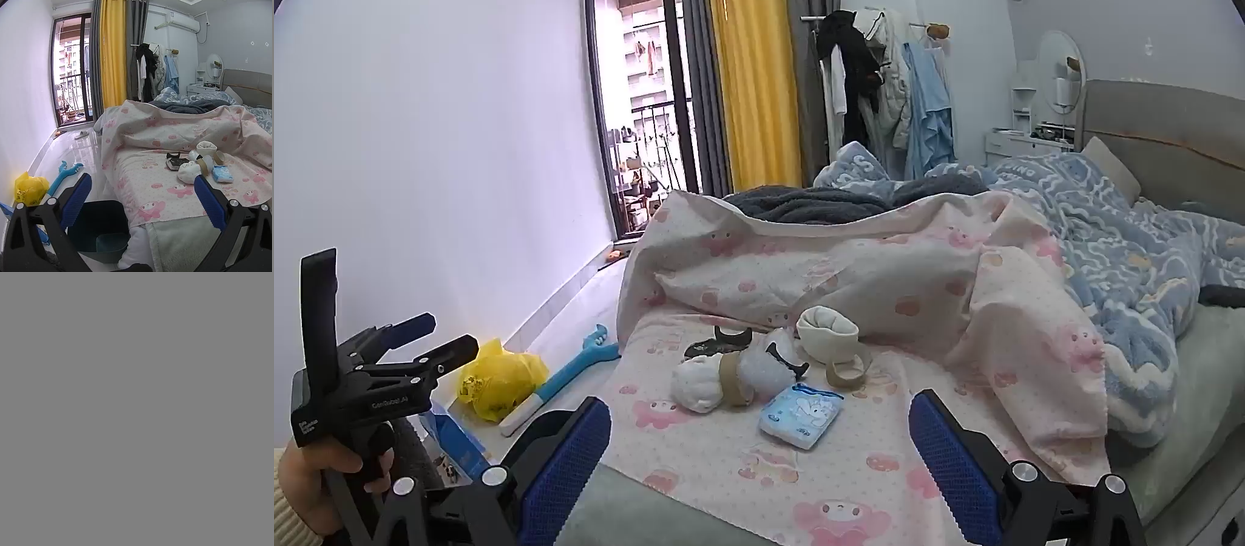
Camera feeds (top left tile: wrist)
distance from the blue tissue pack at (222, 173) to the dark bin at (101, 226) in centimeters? 58.5 centimeters
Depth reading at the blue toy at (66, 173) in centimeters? 99.1 centimeters
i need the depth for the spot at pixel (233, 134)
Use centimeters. 41.1 centimeters
